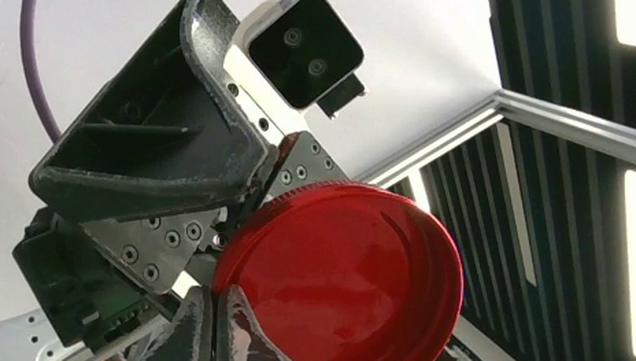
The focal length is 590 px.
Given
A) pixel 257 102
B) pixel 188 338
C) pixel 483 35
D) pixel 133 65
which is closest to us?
pixel 188 338

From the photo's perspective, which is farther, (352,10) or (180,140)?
(352,10)

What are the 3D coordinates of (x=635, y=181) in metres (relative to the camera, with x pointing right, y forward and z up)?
(1.361, 2.830, -0.015)

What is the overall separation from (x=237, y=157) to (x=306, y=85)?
0.493ft

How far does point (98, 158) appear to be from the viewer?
0.587ft

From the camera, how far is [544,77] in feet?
9.860

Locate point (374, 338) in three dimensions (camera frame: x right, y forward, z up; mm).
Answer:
(15, 169, -45)

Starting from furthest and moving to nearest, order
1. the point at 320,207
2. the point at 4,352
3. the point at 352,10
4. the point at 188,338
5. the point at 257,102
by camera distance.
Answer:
the point at 352,10 → the point at 4,352 → the point at 257,102 → the point at 320,207 → the point at 188,338

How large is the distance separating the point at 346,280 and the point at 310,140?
0.112m

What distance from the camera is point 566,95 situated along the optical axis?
9.690 feet

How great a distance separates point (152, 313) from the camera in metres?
0.337

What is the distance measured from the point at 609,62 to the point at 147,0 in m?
2.405

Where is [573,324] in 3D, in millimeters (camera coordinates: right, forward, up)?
(1474, 3691, -853)

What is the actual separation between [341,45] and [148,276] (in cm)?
13.9

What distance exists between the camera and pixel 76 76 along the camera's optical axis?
0.723 m

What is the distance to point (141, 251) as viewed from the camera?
0.195 metres

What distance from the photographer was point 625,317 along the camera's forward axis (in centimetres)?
331.5

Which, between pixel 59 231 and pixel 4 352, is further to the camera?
pixel 4 352

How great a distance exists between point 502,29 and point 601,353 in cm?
194.9

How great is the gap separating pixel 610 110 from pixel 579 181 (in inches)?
17.64

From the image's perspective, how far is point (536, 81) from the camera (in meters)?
3.059

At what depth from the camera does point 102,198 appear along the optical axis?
0.154m

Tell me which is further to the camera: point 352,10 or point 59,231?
point 352,10
